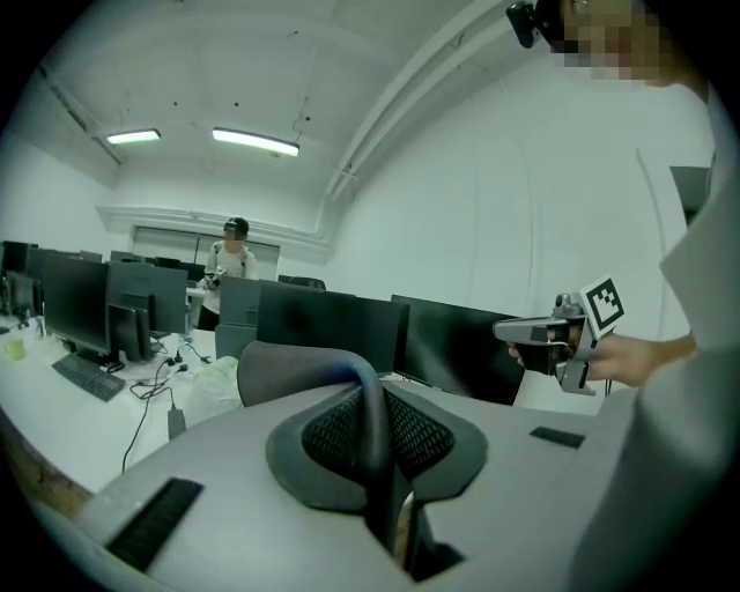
depth of point x=272, y=161
(Unit: meters)
Answer:
around 2.43 m
Compute the norm of the vector from point x=412, y=266 to point x=406, y=248. (Unit: meters)
Answer:
around 0.19 m
Along the viewing direction, how far away is point x=412, y=266 (meters)?
Answer:
around 1.25 m
Which is closest to the camera between point x=452, y=152 and point x=265, y=297?
Answer:
point x=265, y=297
Could you estimate how far point x=406, y=248 is from the camera (meters)?
Answer:
around 1.35 m
Give me the range from the camera to point x=416, y=221. (Unit: meters)
Answer:
around 1.26 m
At what distance from the camera does point x=383, y=158 appear (meters)?
Answer:
around 2.02 m
Quick check: how far is point x=383, y=158 from point x=416, y=221 (meters)?
Answer:
around 1.51 m
